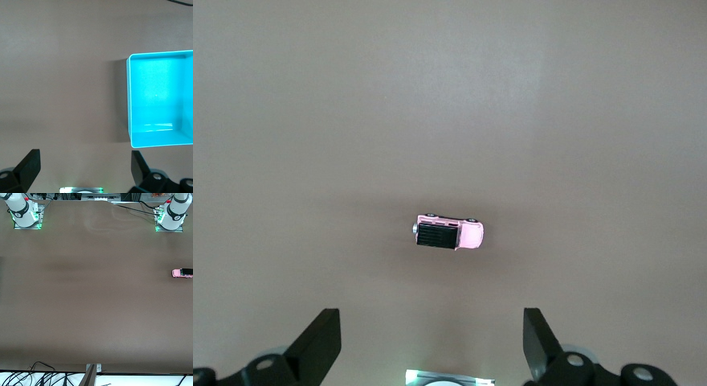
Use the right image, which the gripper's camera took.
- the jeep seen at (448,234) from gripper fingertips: 39.3 cm
